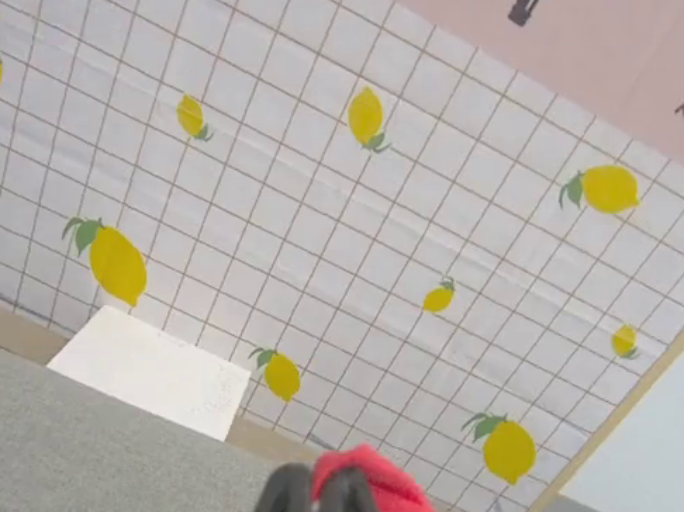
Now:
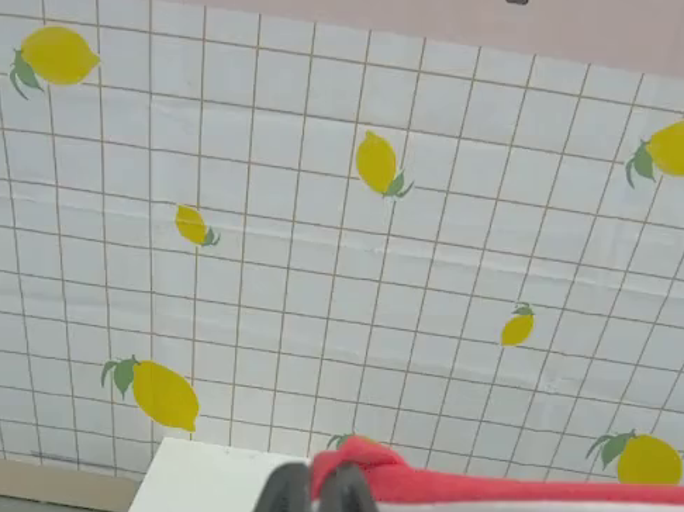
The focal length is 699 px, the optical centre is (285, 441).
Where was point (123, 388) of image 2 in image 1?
[81, 247]
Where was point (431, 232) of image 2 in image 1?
[392, 192]
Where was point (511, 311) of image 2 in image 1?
[438, 282]
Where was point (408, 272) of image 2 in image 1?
[364, 220]
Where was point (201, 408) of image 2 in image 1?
[148, 287]
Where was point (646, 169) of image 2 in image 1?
[576, 196]
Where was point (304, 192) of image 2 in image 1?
[298, 120]
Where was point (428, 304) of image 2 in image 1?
[372, 254]
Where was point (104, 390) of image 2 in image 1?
[63, 243]
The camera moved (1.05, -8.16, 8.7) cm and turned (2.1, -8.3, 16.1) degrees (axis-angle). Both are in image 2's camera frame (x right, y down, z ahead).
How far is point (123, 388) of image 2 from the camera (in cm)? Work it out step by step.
In image 1: (81, 247)
Lens distortion: small
Corrected for the turn = (81, 247) rotated by (-2.1, 8.3, -16.1) degrees = (147, 328)
Parallax in y = 328 - 388 = -60 px
Pixels from centre = 328 - 441 = -113 px
Depth = (focal length · move down - pixels from centre · move ahead) / parallax = (699 · (-8.16) - (-113) · 8.7) / (-60) = (-5703.84 - (-983.1)) / (-60) = -4720.74 / (-60) = 78.7 cm
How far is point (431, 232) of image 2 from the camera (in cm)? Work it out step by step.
In image 1: (392, 192)
Lens distortion: small
Corrected for the turn = (392, 192) rotated by (-2.1, 8.3, -16.1) degrees = (423, 180)
Parallax in y = 180 - 232 = -52 px
Pixels from centre = 180 - 441 = -261 px
Depth = (focal length · move down - pixels from centre · move ahead) / parallax = (699 · (-8.16) - (-261) · 8.7) / (-52) = (-5703.84 - (-2270.7)) / (-52) = -3433.14 / (-52) = 66.0 cm
